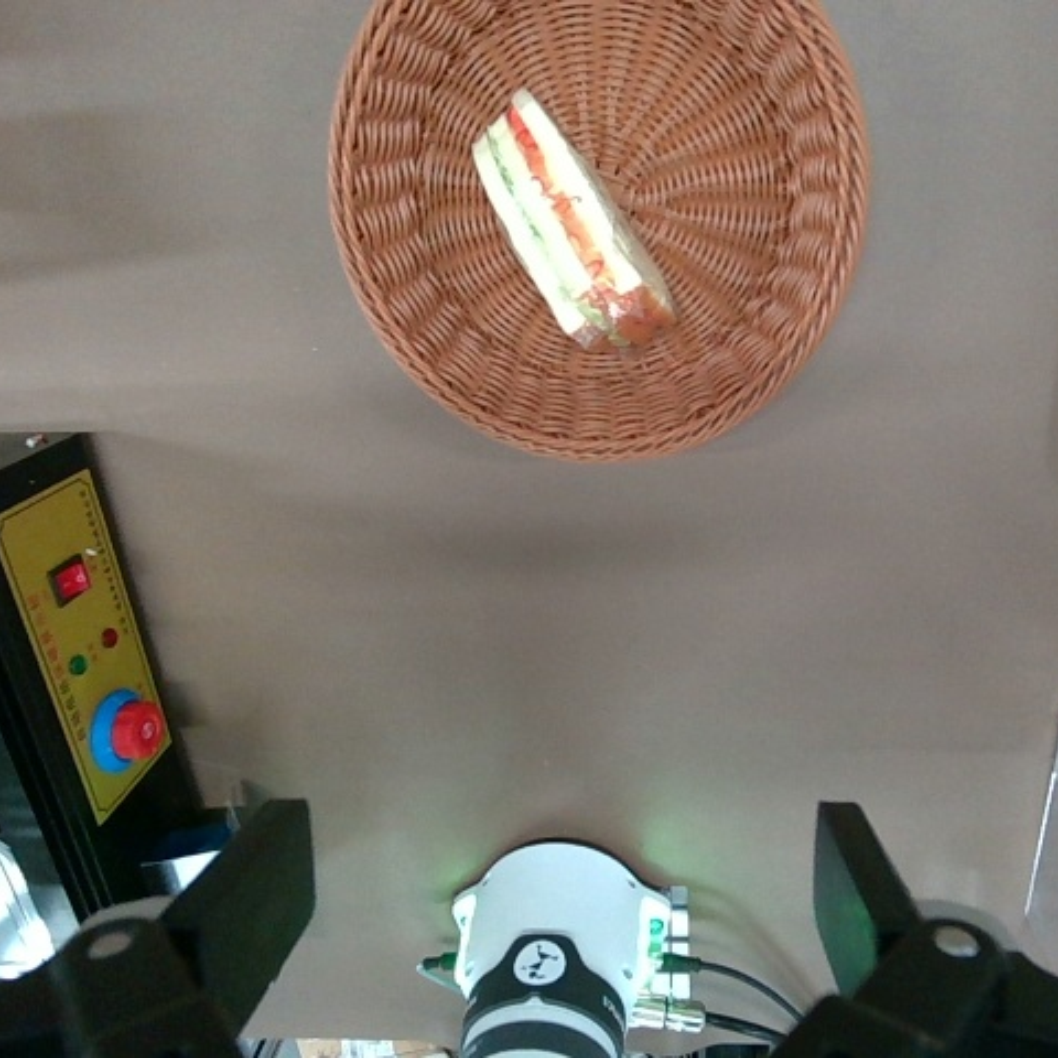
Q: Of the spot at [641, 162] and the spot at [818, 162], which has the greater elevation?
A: spot at [818, 162]
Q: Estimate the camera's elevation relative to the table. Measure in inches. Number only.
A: 21.7
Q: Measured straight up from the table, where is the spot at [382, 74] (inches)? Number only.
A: 1.8
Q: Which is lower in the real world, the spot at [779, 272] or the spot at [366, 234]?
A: spot at [779, 272]
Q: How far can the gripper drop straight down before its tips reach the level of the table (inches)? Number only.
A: 16.7
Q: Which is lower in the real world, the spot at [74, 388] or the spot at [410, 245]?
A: spot at [74, 388]
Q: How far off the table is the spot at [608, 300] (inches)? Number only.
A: 4.9
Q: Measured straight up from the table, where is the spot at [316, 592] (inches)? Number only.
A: 0.0
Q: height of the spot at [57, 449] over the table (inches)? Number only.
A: 1.4
